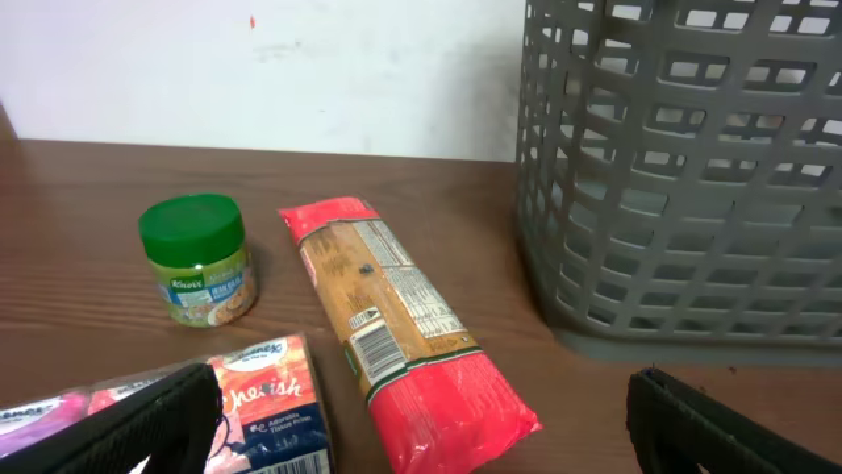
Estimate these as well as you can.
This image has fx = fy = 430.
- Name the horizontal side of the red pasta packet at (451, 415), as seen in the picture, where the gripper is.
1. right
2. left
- 2
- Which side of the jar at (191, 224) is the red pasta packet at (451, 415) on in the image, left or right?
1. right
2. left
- 1
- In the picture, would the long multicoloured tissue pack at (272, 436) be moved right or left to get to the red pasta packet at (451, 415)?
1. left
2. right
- 2
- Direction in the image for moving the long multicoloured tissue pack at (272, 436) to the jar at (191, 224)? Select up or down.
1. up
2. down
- 1
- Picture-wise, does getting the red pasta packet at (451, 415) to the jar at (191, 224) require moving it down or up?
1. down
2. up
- 2
